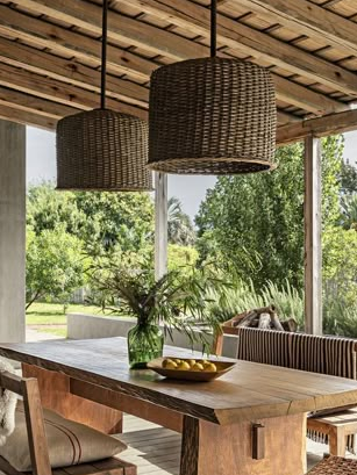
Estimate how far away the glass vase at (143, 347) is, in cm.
350.4
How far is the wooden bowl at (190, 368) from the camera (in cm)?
312.7
